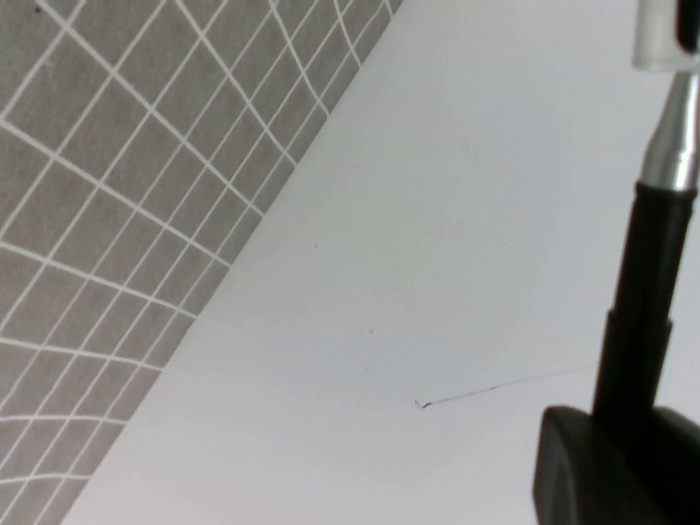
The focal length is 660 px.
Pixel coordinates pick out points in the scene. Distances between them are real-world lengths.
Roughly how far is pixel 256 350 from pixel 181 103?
197mm

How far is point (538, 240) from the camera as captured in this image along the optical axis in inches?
18.58

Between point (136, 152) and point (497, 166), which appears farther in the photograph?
point (497, 166)

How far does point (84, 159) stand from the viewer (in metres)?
0.342

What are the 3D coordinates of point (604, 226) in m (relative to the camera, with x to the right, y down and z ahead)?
(0.184, -0.030, 0.463)

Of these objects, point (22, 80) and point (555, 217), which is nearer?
point (22, 80)

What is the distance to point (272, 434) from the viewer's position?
1.604ft

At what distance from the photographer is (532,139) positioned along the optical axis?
1.598 ft

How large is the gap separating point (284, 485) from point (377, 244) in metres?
0.190

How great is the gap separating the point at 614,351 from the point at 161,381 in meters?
0.455

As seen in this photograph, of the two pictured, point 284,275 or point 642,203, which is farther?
point 284,275

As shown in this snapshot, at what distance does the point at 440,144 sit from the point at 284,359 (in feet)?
0.660

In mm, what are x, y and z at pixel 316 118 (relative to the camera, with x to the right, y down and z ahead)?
(-20, -123, 535)

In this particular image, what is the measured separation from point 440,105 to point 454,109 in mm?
12

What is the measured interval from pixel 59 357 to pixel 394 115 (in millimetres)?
296

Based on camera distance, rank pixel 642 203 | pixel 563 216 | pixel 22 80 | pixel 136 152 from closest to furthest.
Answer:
1. pixel 642 203
2. pixel 22 80
3. pixel 136 152
4. pixel 563 216

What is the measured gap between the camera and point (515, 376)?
45.8 cm

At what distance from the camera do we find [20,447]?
16.98 inches

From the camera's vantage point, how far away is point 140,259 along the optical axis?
1.470ft

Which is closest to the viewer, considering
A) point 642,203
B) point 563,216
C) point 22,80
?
point 642,203

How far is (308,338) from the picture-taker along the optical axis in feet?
1.628

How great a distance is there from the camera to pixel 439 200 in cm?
49.3

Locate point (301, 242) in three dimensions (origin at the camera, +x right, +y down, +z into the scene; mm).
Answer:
(-31, -22, 513)
